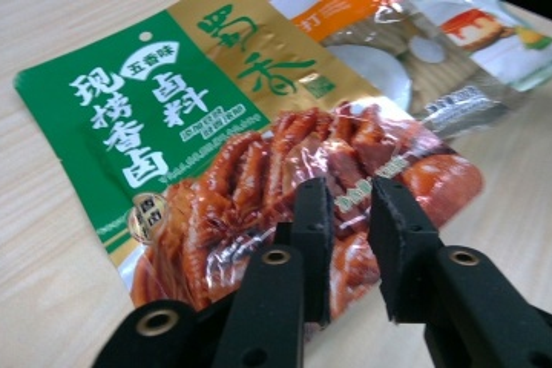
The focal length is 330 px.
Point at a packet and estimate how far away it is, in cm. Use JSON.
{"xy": [218, 112], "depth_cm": 18.5}
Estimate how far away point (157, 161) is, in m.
0.18
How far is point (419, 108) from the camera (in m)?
0.18
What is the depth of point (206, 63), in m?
0.21
